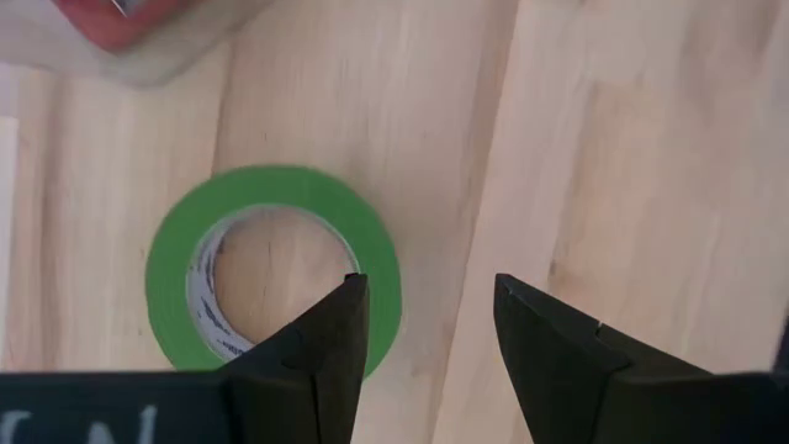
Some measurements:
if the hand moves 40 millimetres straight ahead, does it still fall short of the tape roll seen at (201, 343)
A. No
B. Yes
B
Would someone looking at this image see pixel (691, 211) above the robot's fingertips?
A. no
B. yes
B
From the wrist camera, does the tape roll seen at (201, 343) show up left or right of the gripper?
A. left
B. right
A
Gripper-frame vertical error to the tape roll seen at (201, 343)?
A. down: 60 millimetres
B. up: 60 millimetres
A
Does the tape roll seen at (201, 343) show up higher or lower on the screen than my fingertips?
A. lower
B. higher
A
